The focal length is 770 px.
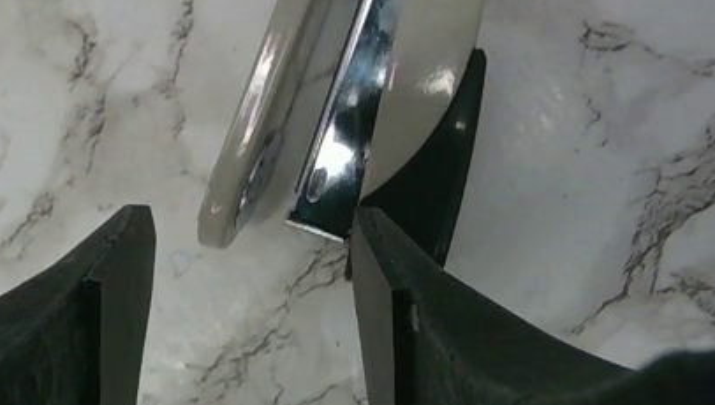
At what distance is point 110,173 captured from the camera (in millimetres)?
230

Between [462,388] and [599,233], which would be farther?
[599,233]

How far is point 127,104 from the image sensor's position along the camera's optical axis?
22.8 cm

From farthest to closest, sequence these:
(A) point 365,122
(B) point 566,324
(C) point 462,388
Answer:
1. (B) point 566,324
2. (A) point 365,122
3. (C) point 462,388

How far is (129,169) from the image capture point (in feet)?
0.753

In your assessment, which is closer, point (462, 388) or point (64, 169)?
point (462, 388)

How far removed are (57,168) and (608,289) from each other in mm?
165

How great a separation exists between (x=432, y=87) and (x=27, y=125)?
130 millimetres

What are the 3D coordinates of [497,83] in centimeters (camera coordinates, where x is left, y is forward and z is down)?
(-3.8, 21.5, -3.3)

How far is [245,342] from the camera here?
229 millimetres

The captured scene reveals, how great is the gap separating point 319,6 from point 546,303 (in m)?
0.102

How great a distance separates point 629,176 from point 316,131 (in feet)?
0.279

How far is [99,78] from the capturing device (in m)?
0.228

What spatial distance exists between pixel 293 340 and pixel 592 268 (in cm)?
8.6

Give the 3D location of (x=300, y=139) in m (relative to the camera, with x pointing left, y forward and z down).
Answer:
(0.017, 0.221, -0.018)

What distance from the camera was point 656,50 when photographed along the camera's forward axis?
0.686 ft

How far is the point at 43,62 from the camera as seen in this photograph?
0.756ft

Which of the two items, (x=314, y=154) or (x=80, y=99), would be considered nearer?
(x=314, y=154)

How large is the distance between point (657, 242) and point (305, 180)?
95mm

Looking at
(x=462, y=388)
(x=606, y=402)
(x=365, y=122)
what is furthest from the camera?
(x=365, y=122)

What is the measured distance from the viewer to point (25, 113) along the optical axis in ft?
0.762

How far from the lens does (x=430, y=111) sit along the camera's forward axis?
0.631ft

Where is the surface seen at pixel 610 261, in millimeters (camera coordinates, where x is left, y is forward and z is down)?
(-67, 215, 15)
